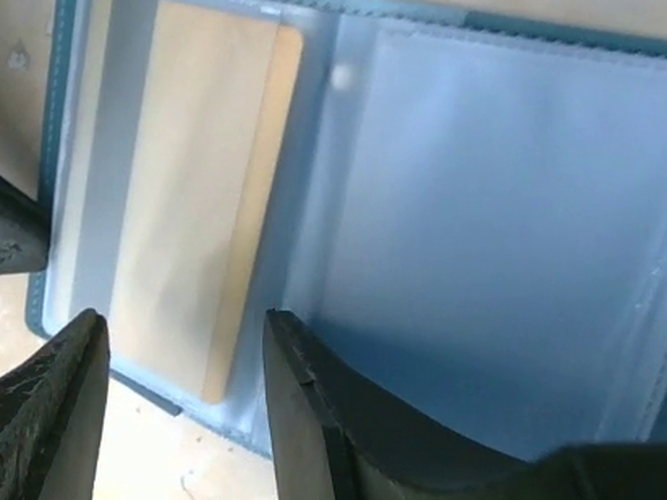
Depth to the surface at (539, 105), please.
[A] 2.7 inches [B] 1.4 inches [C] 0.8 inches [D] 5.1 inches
[D] 5.1 inches

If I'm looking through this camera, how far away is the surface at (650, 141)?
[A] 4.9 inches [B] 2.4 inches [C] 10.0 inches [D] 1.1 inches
[A] 4.9 inches

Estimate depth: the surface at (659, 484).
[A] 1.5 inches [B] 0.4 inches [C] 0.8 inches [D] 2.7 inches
[A] 1.5 inches

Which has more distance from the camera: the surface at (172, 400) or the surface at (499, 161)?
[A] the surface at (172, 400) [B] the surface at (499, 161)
[A] the surface at (172, 400)

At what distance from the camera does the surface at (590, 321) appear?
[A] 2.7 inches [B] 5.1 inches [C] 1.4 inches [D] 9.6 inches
[B] 5.1 inches

